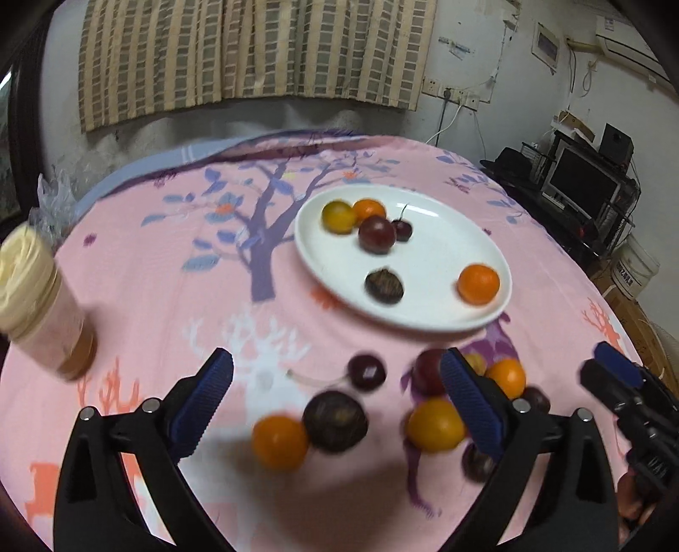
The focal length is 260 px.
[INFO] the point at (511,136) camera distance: 105 centimetres
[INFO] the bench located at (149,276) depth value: 23 centimetres
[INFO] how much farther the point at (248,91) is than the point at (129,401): 58 centimetres
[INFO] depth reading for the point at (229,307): 22 centimetres
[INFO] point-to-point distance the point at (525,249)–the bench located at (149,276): 54 centimetres
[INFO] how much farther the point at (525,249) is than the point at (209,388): 27 centimetres
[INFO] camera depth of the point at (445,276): 28 centimetres
